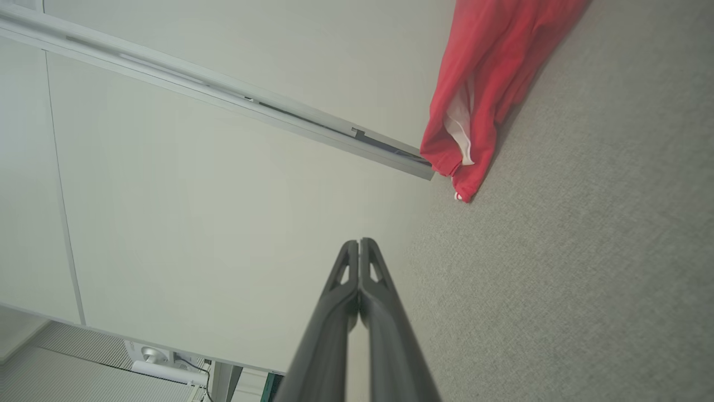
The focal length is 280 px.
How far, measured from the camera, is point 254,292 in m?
0.920

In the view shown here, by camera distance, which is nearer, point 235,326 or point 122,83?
point 122,83

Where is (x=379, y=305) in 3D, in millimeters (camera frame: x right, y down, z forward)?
(6, 23, 77)

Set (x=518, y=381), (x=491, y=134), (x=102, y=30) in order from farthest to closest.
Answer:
1. (x=102, y=30)
2. (x=491, y=134)
3. (x=518, y=381)

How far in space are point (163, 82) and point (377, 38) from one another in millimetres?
517

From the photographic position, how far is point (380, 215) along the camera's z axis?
77.9 cm

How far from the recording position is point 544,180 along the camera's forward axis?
0.653ft

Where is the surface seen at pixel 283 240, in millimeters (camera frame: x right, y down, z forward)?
(-222, 52, 832)

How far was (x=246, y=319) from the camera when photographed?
969 millimetres

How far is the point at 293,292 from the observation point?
3.004 feet

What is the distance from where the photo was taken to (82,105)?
674mm

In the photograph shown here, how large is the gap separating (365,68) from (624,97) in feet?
1.831

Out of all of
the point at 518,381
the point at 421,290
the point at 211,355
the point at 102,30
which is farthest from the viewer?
the point at 211,355

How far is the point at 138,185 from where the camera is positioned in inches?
30.20

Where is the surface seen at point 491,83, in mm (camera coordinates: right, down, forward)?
(124, -129, 249)

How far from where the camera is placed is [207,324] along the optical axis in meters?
0.978

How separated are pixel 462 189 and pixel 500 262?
98 mm

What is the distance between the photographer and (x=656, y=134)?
0.135 meters

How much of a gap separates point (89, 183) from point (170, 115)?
0.346 m

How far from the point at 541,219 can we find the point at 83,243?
1.199 m

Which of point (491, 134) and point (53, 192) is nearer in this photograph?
point (491, 134)

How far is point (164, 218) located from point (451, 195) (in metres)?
0.836

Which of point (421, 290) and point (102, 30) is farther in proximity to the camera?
point (102, 30)
